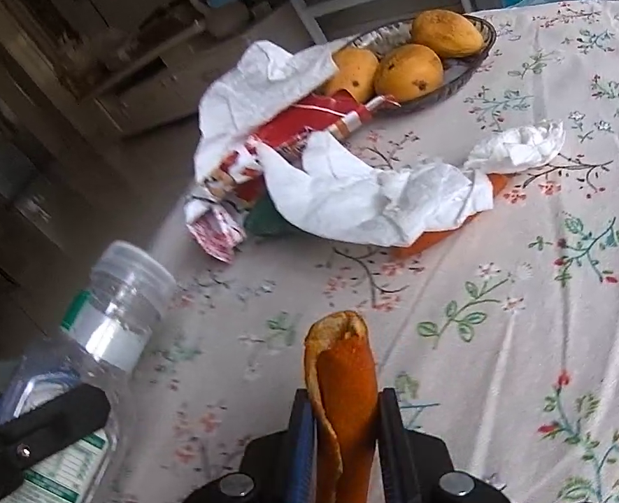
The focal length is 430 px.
Q: camera to the surface at (36,85) distance pls
Report lengths in metres.
A: 2.993 meters
Q: What's the distance to the surface at (250,373) from the camera position? Report lengths in metres.
A: 0.195 meters
Q: I'm wondering how far the surface at (36,85) is from the surface at (389,366). Report lengths in metres.
A: 4.026 meters
